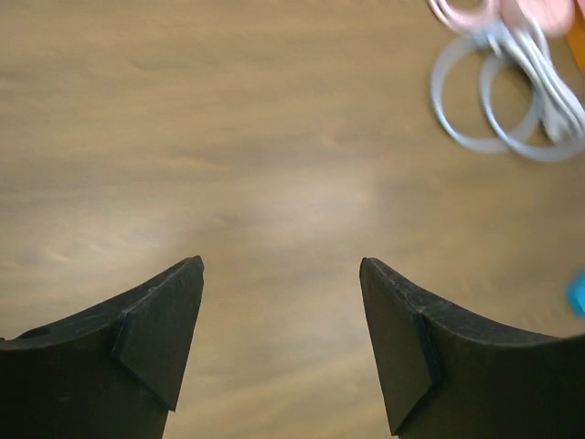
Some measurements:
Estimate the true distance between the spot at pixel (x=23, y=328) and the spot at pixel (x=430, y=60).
approximately 0.529 metres
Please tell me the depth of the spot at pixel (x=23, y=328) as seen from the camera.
approximately 0.310 metres
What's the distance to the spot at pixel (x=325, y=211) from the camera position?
approximately 0.402 metres
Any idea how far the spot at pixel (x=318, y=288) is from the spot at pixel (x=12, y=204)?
approximately 0.301 metres
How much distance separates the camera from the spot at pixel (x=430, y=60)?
approximately 0.453 metres
